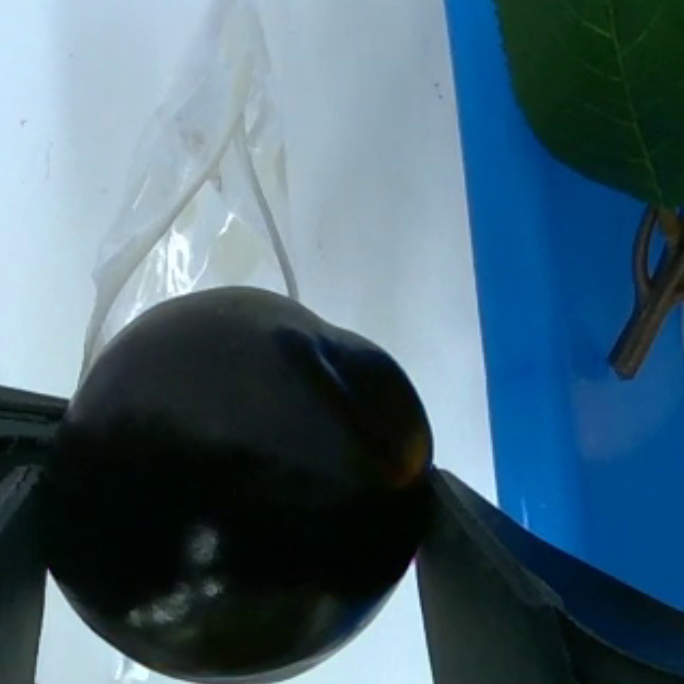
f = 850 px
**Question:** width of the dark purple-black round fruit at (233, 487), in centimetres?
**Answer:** 5.7

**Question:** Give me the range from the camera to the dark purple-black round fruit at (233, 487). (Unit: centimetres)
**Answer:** 11.8

